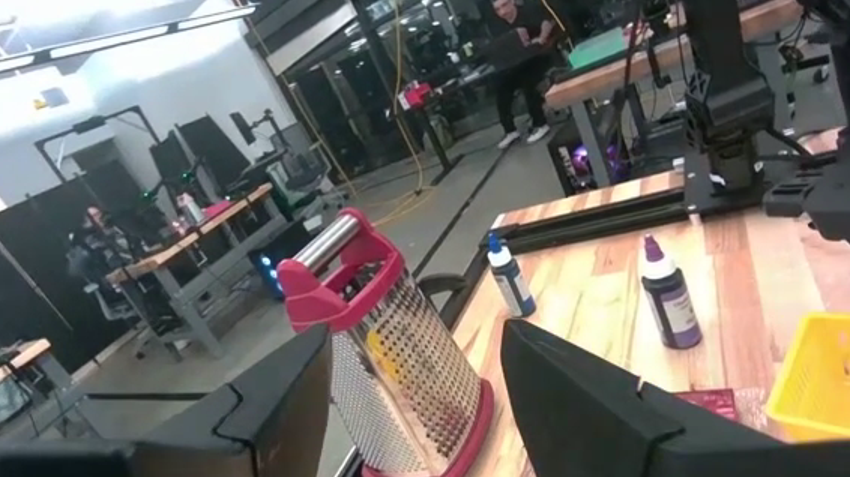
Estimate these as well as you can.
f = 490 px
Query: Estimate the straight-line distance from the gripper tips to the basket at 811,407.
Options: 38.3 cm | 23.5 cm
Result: 38.3 cm
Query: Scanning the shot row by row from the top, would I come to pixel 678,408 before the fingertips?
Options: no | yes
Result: no
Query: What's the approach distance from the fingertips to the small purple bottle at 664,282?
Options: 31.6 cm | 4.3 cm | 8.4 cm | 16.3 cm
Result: 31.6 cm
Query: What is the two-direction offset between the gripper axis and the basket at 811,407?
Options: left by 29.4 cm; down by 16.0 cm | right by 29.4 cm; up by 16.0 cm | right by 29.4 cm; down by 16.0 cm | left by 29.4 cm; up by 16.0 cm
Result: right by 29.4 cm; down by 16.0 cm
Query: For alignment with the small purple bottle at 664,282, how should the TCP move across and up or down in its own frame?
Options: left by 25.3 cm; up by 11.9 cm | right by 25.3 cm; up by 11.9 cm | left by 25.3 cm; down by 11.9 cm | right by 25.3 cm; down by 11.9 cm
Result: right by 25.3 cm; down by 11.9 cm
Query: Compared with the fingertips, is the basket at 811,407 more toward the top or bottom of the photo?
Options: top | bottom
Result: bottom
